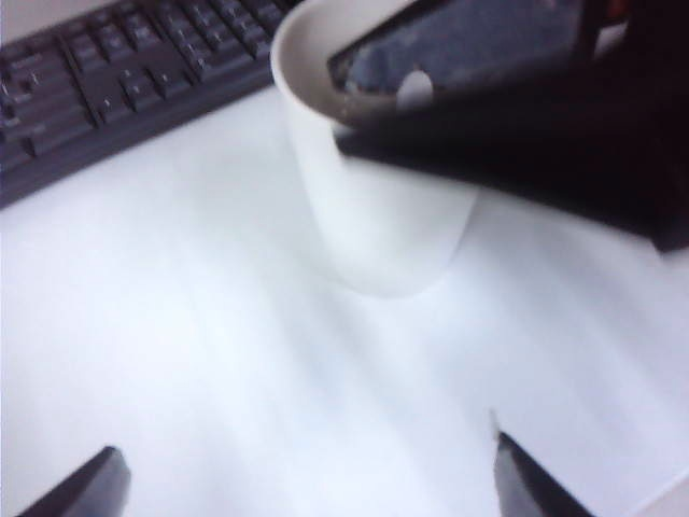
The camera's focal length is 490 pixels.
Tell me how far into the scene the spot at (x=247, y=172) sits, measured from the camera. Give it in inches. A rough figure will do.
About 12 inches from the camera.
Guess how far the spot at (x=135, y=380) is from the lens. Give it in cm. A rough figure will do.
I'd estimate 24 centimeters.
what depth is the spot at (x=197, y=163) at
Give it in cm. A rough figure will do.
Close to 31 centimeters.
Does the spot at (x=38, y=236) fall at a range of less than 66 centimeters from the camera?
Yes.
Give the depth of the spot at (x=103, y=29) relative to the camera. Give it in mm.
Somewhere near 347 millimeters.
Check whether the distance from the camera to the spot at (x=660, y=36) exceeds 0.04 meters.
Yes.
